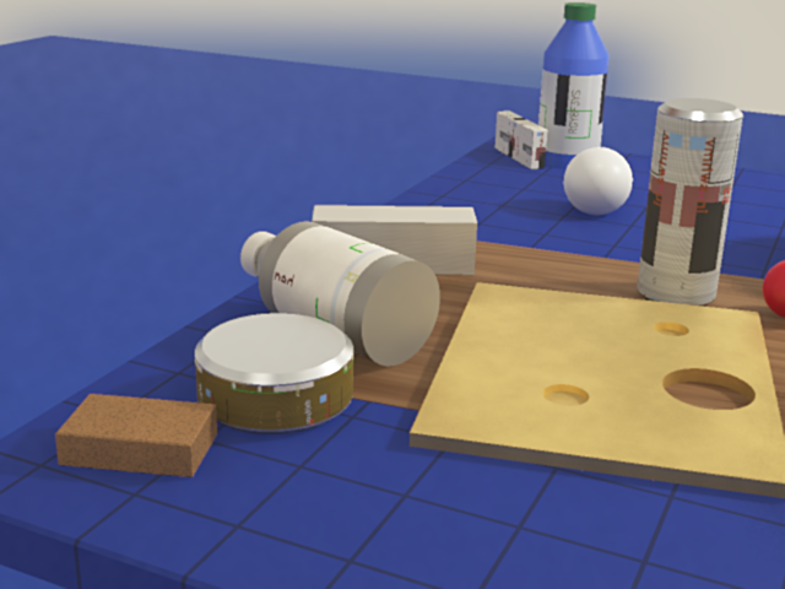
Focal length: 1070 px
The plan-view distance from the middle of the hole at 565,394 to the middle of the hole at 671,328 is 122 millimetres.
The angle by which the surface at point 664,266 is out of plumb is 0 deg.
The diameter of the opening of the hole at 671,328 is 22 millimetres.
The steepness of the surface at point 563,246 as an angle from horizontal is 1 deg.
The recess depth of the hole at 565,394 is 4 millimetres.
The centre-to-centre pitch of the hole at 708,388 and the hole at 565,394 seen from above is 82 millimetres.
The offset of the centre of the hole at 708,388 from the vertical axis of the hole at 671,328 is 81 millimetres.
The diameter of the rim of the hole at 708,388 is 50 millimetres.
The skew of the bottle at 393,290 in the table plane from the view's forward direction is 45 deg.
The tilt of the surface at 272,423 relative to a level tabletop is 89 deg.
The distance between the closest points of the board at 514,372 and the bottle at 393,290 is 13 millimetres.
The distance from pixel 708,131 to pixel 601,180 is 208 millimetres.
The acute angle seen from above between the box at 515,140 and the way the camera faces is 20 deg.
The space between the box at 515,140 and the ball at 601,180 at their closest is 112 millimetres.
